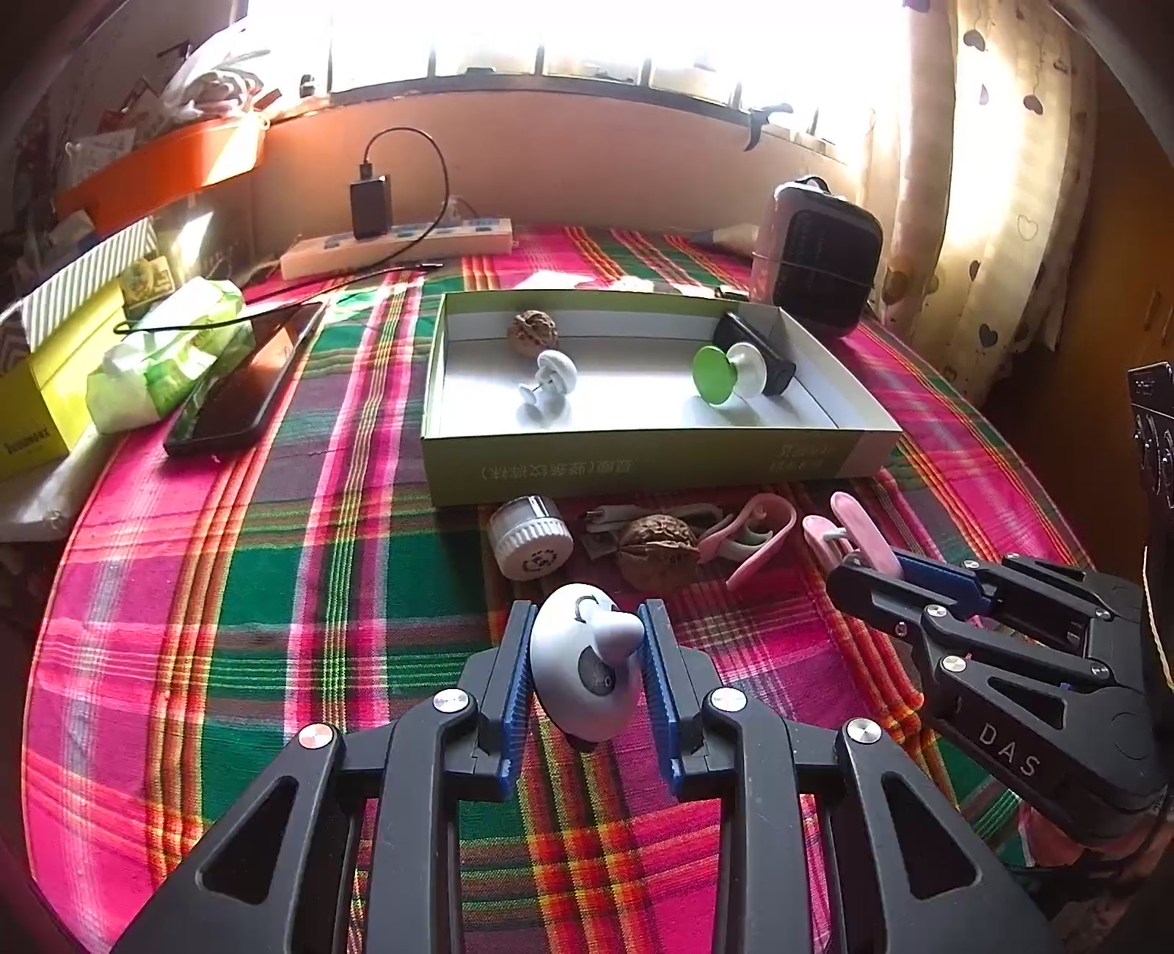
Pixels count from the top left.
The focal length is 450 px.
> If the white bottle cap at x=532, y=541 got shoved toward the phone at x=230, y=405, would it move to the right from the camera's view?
No.
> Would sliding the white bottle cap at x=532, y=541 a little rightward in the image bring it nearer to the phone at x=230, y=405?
No.
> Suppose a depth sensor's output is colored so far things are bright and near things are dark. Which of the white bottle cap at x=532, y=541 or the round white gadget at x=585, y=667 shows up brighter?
The white bottle cap.
